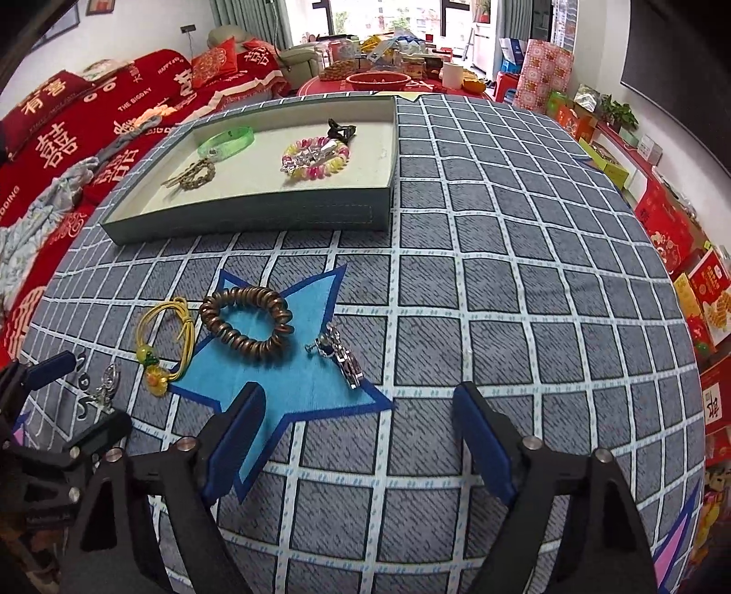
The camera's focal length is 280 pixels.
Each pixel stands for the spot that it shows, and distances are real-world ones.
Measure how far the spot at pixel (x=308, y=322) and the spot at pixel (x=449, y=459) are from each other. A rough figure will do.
About 10 cm, straight-line.

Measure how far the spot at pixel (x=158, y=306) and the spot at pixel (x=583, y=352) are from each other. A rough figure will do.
About 27 cm, straight-line.

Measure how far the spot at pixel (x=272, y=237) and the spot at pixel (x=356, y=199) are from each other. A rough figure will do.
About 7 cm, straight-line.

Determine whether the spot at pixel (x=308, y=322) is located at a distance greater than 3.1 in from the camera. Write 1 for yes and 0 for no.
1

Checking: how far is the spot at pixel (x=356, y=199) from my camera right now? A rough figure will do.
Close to 16 cm.

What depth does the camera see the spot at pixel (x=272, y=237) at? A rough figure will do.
19 cm.

